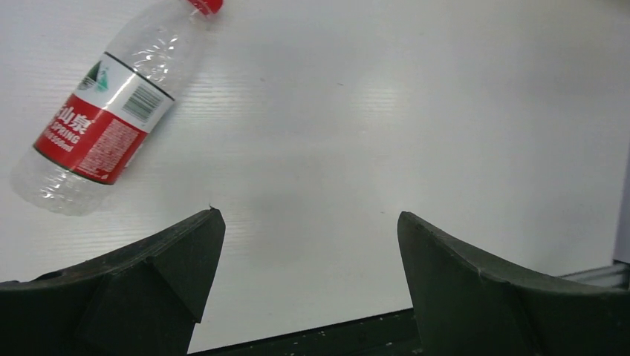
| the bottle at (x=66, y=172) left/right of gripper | Left |
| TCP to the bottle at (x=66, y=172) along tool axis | 72 mm |
